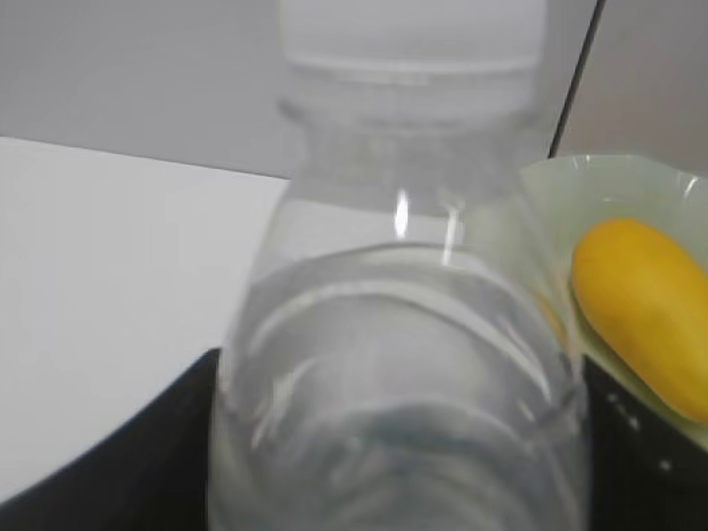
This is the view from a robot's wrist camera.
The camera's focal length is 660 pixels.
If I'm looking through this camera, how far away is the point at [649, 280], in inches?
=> Approx. 12.9 in.
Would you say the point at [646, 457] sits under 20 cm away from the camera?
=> Yes.
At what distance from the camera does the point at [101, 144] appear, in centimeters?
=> Approx. 45.1 cm.
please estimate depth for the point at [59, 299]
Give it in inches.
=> Approx. 14.5 in.
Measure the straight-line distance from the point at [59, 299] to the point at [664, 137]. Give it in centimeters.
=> Approx. 35.7 cm.
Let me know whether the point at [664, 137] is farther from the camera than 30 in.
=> No.
